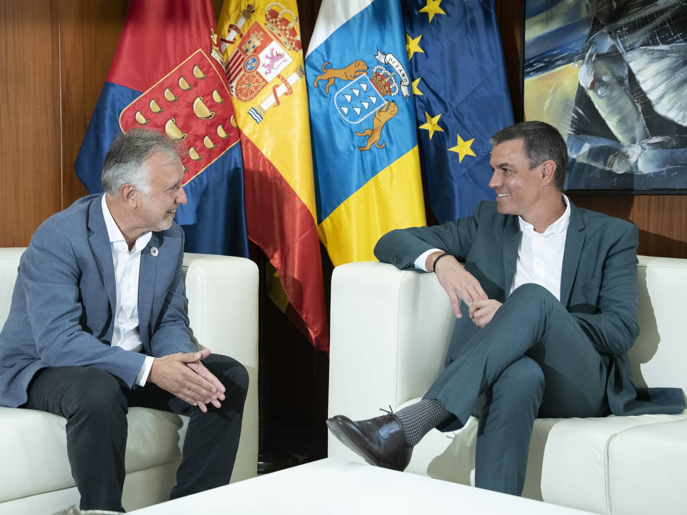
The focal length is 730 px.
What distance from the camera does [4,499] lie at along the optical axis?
1.63 m

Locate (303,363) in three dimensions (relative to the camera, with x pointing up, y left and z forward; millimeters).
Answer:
(-470, 178, 3259)

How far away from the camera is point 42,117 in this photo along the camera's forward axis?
2.58m

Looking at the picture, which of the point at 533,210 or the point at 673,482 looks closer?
the point at 673,482

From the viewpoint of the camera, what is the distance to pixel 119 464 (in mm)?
1661

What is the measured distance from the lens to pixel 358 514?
1046mm

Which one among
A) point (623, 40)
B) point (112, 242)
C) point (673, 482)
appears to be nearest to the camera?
point (673, 482)

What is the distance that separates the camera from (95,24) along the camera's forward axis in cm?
272

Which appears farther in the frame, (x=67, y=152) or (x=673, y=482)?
(x=67, y=152)

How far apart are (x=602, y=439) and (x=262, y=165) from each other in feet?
5.28

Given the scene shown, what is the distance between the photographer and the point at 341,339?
83.4 inches

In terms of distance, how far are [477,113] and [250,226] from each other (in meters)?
0.97

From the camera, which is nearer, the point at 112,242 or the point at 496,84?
the point at 112,242

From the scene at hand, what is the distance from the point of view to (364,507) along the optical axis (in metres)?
1.07

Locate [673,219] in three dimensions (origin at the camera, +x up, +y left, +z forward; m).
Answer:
(0.13, -1.11, 2.47)

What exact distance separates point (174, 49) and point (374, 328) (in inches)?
52.3

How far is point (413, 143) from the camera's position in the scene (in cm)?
281

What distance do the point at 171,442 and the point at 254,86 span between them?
1.41 metres

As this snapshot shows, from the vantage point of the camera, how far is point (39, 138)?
2580mm

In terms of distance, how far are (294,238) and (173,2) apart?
0.96 m

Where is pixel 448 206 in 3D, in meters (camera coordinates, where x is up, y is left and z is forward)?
(0.20, -0.41, 2.87)

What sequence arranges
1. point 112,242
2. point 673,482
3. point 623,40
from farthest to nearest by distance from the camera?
point 623,40
point 112,242
point 673,482

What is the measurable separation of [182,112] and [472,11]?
3.86ft
